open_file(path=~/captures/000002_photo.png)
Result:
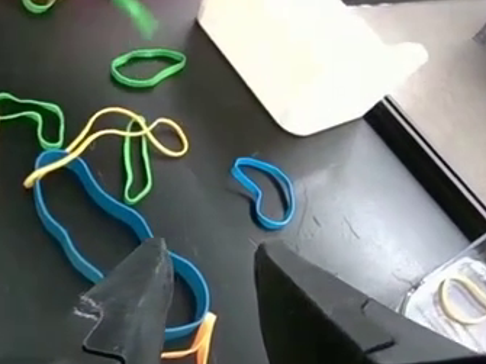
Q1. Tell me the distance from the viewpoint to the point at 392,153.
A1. 494 millimeters

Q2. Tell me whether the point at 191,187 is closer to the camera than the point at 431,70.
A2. Yes

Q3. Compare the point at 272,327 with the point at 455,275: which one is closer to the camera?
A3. The point at 272,327

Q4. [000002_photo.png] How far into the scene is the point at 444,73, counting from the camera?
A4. 2506 millimeters

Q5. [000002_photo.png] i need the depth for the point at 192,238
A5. 337 millimeters

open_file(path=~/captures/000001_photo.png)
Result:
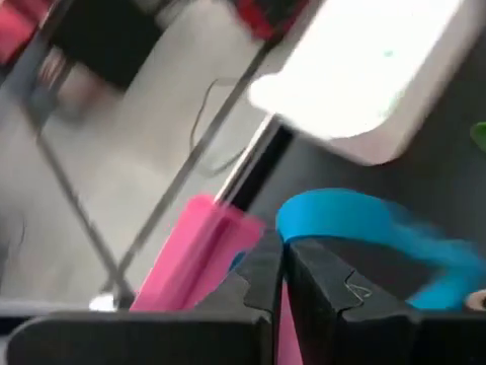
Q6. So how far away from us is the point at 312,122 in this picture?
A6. 277 millimeters

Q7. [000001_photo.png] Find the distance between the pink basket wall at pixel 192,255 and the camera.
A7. 357 millimeters

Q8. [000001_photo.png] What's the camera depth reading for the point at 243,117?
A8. 1664 millimeters

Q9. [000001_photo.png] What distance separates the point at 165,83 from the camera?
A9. 2190 millimeters

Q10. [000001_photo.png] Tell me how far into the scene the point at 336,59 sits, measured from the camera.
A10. 359 millimeters

